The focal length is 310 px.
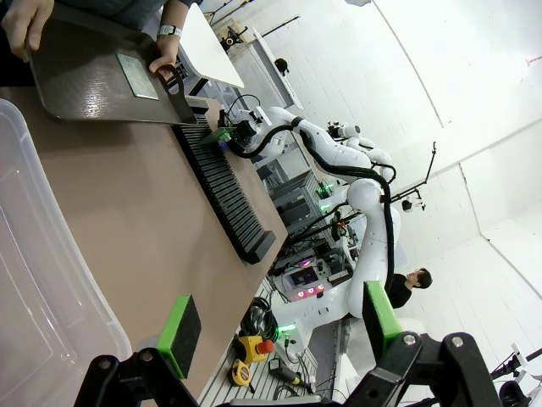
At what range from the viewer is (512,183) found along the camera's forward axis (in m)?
3.636

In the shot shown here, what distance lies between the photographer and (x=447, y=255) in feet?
13.500

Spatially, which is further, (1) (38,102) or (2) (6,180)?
(1) (38,102)

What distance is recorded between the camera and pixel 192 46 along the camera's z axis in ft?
3.721

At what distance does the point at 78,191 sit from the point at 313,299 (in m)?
0.810

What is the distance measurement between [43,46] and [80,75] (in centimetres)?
9.0

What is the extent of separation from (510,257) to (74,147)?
14.449ft

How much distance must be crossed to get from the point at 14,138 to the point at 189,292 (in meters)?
0.407

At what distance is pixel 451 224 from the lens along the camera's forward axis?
415.9 centimetres

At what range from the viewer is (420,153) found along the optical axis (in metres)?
3.979

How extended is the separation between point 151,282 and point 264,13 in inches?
176.20

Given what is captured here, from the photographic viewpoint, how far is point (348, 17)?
3577mm

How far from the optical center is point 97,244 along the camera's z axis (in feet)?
1.343

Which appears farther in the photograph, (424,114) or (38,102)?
(424,114)

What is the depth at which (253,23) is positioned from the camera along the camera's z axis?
392.6 centimetres

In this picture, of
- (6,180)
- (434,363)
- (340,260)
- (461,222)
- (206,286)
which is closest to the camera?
(434,363)

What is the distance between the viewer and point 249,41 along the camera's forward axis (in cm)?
305.2

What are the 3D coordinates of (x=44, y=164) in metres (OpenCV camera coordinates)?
(-0.335, -0.064, 0.363)

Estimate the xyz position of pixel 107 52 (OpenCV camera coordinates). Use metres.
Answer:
(-0.338, -0.323, 0.514)

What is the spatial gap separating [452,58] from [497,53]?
0.764 m

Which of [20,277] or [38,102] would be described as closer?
[20,277]

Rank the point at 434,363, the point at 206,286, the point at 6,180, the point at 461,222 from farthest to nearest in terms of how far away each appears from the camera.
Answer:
the point at 461,222, the point at 206,286, the point at 6,180, the point at 434,363

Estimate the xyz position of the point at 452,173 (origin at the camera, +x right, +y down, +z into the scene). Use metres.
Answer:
(2.648, -0.510, 3.924)
